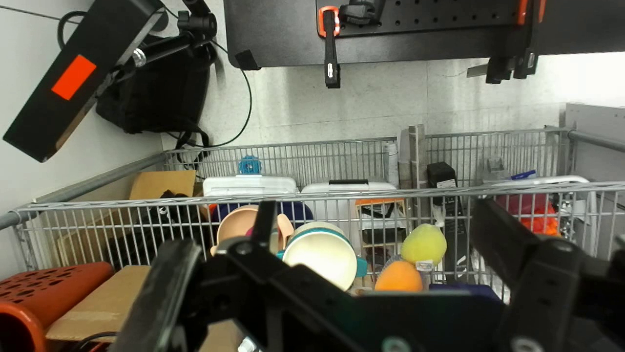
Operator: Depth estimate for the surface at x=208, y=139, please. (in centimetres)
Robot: 139.2 cm
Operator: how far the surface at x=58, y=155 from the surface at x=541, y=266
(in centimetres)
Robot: 107.9 cm
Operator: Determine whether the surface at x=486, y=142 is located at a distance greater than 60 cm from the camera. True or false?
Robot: True
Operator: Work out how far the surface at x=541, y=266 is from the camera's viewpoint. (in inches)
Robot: 3.9 in
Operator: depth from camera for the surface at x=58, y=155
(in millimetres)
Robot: 910 mm
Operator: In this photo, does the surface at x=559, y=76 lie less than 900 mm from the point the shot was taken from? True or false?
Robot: False
